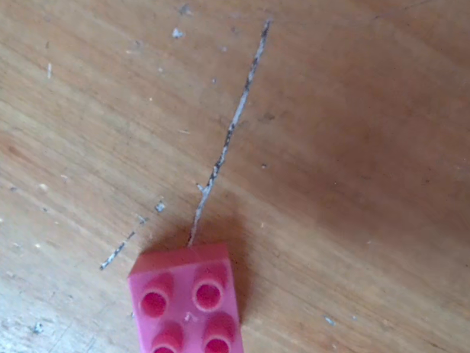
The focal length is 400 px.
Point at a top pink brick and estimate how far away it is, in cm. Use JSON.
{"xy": [183, 291], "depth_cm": 12.3}
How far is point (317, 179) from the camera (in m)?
0.14
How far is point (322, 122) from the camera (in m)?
0.13
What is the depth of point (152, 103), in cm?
13.6
